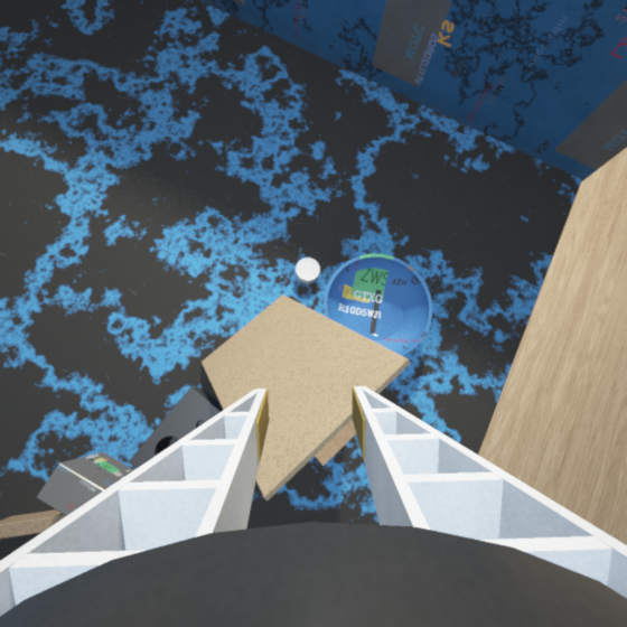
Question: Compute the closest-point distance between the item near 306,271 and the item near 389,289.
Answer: About 2 cm

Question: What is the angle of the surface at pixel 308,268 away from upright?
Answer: About 90 degrees

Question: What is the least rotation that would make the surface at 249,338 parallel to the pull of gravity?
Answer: About 35 degrees

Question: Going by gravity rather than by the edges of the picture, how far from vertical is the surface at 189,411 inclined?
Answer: About 90 degrees

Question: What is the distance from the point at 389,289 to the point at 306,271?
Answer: About 10 cm

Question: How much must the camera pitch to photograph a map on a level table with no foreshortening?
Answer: About 14 degrees

